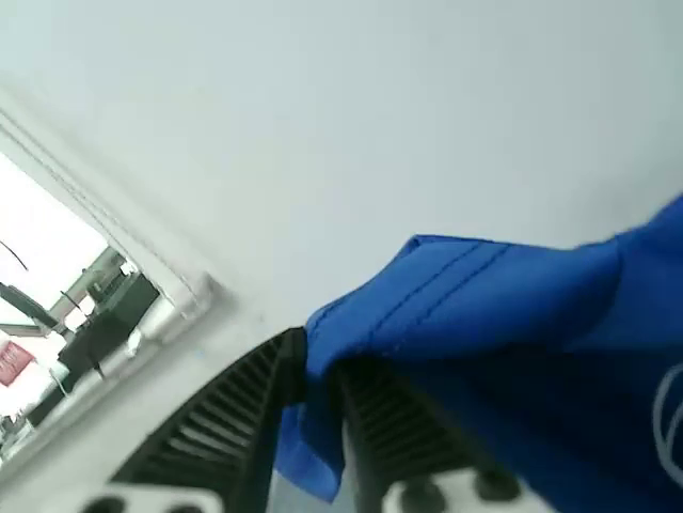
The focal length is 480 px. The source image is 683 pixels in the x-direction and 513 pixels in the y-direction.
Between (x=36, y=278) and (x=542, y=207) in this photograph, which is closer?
(x=542, y=207)

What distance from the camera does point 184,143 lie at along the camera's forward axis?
531 millimetres

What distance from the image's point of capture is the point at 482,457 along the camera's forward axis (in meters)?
0.084

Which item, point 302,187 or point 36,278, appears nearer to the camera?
point 302,187

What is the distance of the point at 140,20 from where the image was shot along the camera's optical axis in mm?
478

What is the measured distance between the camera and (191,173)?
547mm

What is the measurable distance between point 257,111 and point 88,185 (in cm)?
23.2

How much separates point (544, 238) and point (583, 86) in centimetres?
15.7

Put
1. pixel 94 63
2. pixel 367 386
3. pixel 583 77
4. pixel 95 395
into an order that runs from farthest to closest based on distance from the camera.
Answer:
1. pixel 95 395
2. pixel 94 63
3. pixel 583 77
4. pixel 367 386

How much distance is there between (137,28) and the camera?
482mm

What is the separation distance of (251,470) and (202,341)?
0.603 meters

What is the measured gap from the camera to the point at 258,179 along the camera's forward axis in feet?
1.764

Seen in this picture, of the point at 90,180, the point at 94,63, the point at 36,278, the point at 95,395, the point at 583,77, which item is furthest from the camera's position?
the point at 36,278

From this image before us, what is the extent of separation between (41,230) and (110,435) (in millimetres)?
374

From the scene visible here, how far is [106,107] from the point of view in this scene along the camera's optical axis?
0.525m

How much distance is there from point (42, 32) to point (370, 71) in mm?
343

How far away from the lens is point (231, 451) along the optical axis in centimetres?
8.7

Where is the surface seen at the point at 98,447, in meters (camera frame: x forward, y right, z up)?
(0.791, -0.393, -0.310)

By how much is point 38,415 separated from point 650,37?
3.379ft

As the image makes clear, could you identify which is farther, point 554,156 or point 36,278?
point 36,278

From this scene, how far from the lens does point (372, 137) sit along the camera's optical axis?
19.60 inches

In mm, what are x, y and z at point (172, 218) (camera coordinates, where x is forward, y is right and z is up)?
(576, -199, 47)

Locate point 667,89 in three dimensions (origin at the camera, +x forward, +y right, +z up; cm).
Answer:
(43.9, 30.0, 15.3)
